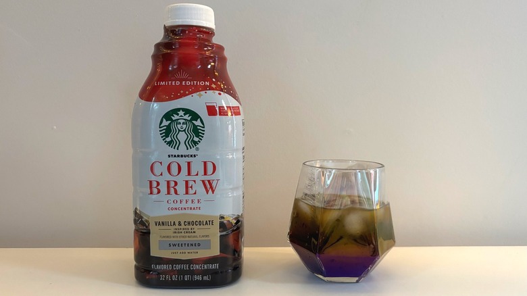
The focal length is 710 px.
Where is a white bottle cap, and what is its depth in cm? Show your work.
Pixel: (190, 15)
Opposite edges: (166, 13), (213, 17)
Size in pixels = sqrt((213 - 166)**2 + (17 - 13)**2) = 47 px
True size ~ 3.8 cm
Depth = focal length * true size / size in pixels = 710 * 3.8 / 47 = 57.4 cm
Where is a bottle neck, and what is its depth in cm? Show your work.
Pixel: (188, 33)
Opposite edges: (164, 32), (214, 34)
Size in pixels = sqrt((214 - 164)**2 + (34 - 32)**2) = 50 px
True size ~ 4.0 cm
Depth = focal length * true size / size in pixels = 710 * 4.0 / 50 = 56.8 cm
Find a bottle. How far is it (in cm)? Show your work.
Pixel: (188, 160)
Opposite edges: (186, 286), (188, 4)
Size in pixels = sqrt((188 - 186)**2 + (286 - 4)**2) = 282 px
True size ~ 22.4 cm
Depth = focal length * true size / size in pixels = 710 * 22.4 / 282 = 56.4 cm
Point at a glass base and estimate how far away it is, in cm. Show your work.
Pixel: (340, 279)
Opposite edges: (313, 274), (361, 279)
Size in pixels = sqrt((361 - 313)**2 + (279 - 274)**2) = 48 px
True size ~ 3.9 cm
Depth = focal length * true size / size in pixels = 710 * 3.9 / 48 = 57.7 cm
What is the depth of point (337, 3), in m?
0.67
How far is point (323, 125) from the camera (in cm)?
68.0
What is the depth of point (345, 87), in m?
0.68
